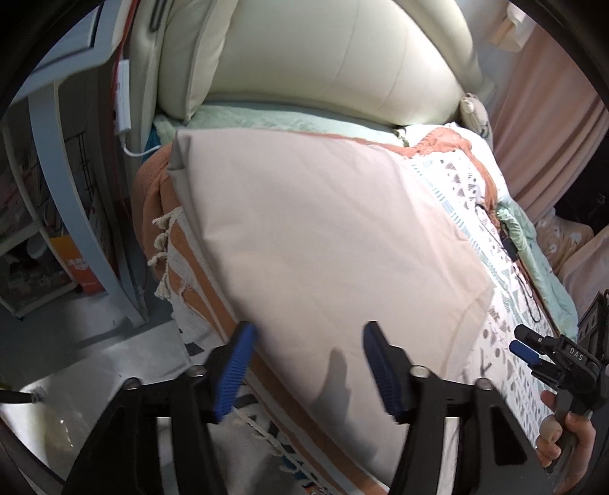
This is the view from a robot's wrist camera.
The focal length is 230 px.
viewer distance to pixel column 473, row 274: 25.4cm
the patterned bedspread located at column 468, row 190 → pixel column 255, row 458 length: 83.1cm
the large beige cloth located at column 324, row 244 depth (from camera): 17.3cm
spatial distance the large beige cloth located at column 324, row 244 to the cream padded headboard located at column 343, row 65: 42.0cm
depth order the cream padded headboard located at column 343, row 65 vs the patterned bedspread located at column 468, row 190 - farther: The patterned bedspread
estimated 3D distance, pixel column 474, row 386 to pixel column 216, row 208: 16.9cm
lens-to-pixel column 216, row 208 distance: 14.5cm
pixel column 123, row 239 camera distance: 50.9cm
